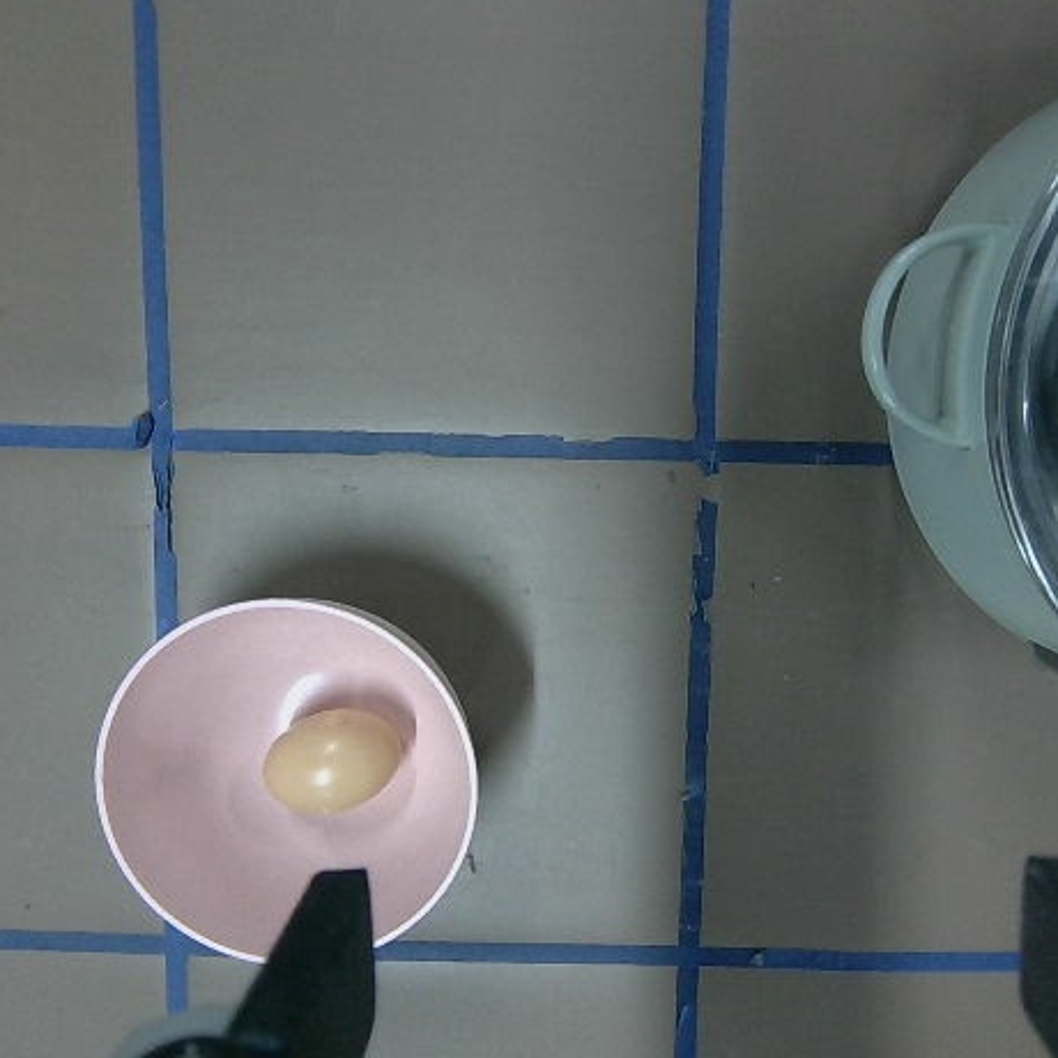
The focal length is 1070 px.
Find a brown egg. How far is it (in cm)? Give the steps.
Pixel: (336, 764)
Endpoints: (287, 806), (378, 715)
Size in the image = sqrt((378 - 287)^2 + (806 - 715)^2) = 129 px
Actual size: about 5.2 cm
Depth = focal length * actual size / size in the image = 1070 * 5.2 / 129 = 43.1 cm
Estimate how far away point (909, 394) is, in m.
0.388
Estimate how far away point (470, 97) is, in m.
0.448
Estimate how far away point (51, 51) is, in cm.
44.6
